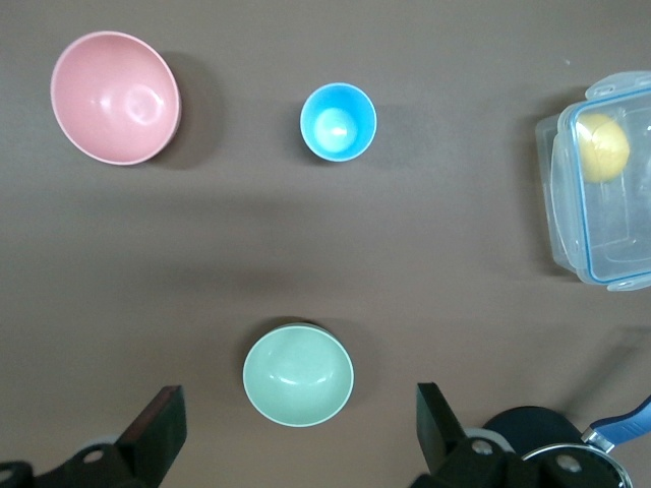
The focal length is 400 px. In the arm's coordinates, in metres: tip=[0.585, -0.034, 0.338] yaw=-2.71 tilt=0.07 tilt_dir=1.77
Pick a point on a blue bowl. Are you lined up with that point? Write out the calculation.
Blue bowl: pixel (338, 116)
Where the gripper would land: (320, 244)
Error right in the picture ≈ 0.023 m
Error up in the picture ≈ 0.155 m
Picture right, in the arm's axes = (cos(yaw), sin(yaw)) = (cos(-2.71), sin(-2.71)) = (-0.908, -0.418)
Picture up, in the arm's axes = (-sin(yaw), cos(yaw)) = (0.418, -0.908)
Move = error right × picture right + error up × picture up = 0.023 × (-0.908, -0.418) + 0.155 × (0.418, -0.908) = (0.044, -0.150) m
Target = tip + move = (0.585, -0.034) + (0.044, -0.150) = (0.629, -0.184) m
Distance to move = √(0.044² + (-0.150)²) = 0.156 m
Lined up (within 0.02 m)? 0.156 ≥ 0.02, so no
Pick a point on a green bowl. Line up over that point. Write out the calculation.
Green bowl: pixel (299, 376)
Where the gripper would land: (320, 244)
Error right in the picture ≈ -0.031 m
Error up in the picture ≈ -0.178 m
Picture right, in the arm's axes = (cos(yaw), sin(yaw)) = (cos(-2.71), sin(-2.71)) = (-0.908, -0.418)
Picture up, in the arm's axes = (-sin(yaw), cos(yaw)) = (0.418, -0.908)
Move = error right × picture right + error up × picture up = -0.031 × (-0.908, -0.418) + (-0.178) × (0.418, -0.908) = (-0.046, 0.175) m
Target = tip + move = (0.585, -0.034) + (-0.046, 0.175) = (0.539, 0.141) m
Distance to move = √((-0.046)² + 0.175²) = 0.181 m
Lined up before the move (within 0.02 m)? 0.181 ≥ 0.02, so no
